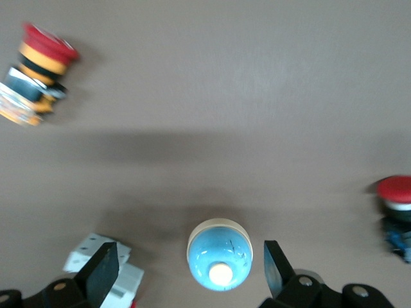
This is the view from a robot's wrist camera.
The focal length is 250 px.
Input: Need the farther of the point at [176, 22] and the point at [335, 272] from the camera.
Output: The point at [335, 272].
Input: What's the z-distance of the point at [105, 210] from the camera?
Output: Roughly 24.5 centimeters.
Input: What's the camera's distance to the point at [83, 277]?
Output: Roughly 11.3 centimeters.
